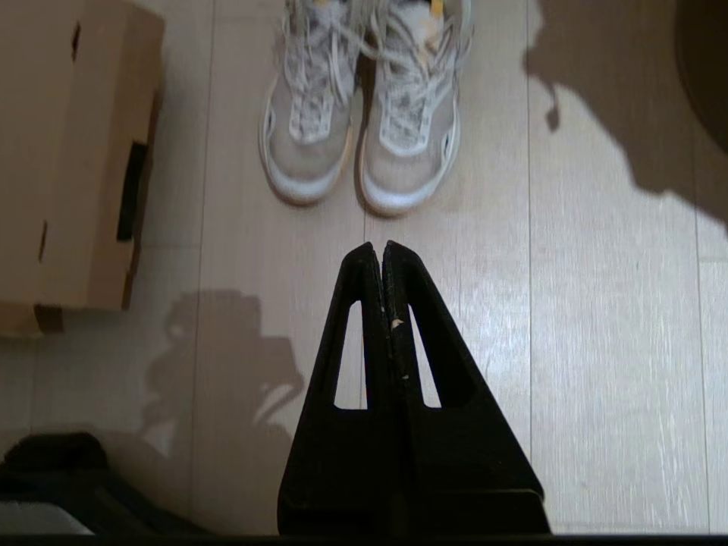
**Question:** Range to the spot at pixel (x=572, y=503)?
**Answer:** about 0.59 metres

**Question:** Compared with the spot at pixel (x=559, y=99), is the spot at pixel (x=7, y=296) closer to the camera? Return a boolean.
**Answer:** true

**Question:** Find the distance between the spot at pixel (x=525, y=116) and the spot at pixel (x=364, y=33).
**Answer:** about 0.23 metres

**Question:** What's the camera's distance to the spot at pixel (x=691, y=303)?
**Answer:** about 0.61 metres

**Question:** Estimate depth: the spot at pixel (x=525, y=116).
**Answer:** about 0.62 metres

**Question:** Depth estimate for the spot at pixel (x=127, y=56), please.
**Answer:** about 0.52 metres

**Question:** What's the length of the vector from the spot at pixel (x=572, y=503) to the spot at pixel (x=7, y=296)?
**Answer:** about 0.67 metres

**Question:** Please tell me the depth of the spot at pixel (x=364, y=33) as seen from the camera.
**Answer:** about 0.54 metres

